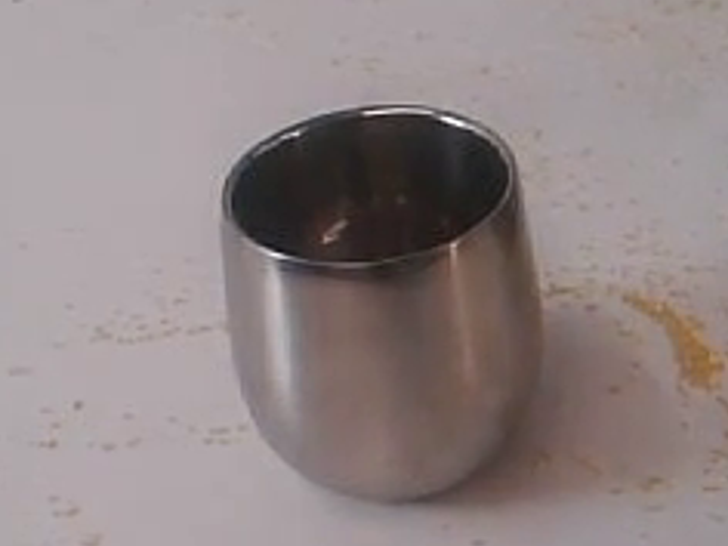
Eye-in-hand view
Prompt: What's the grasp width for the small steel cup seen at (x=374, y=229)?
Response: The true width of the small steel cup seen at (x=374, y=229) is 6.9 cm.

